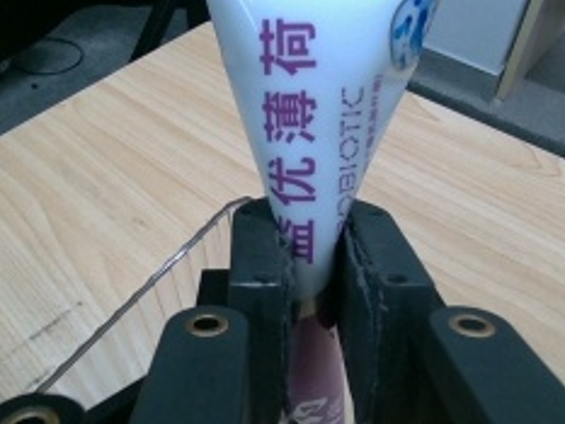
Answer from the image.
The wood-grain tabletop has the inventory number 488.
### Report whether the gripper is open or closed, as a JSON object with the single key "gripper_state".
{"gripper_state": "closed"}

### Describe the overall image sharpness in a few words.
Slightly soft and low resolution.

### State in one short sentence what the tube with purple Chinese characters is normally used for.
It holds toothpaste, which is used for brushing teeth.

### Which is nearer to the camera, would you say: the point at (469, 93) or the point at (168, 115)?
The point at (168, 115)

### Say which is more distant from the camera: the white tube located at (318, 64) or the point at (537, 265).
The point at (537, 265)

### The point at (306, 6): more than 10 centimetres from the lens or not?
No

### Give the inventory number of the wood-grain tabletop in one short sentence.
The tabletop's inventory number is 488.

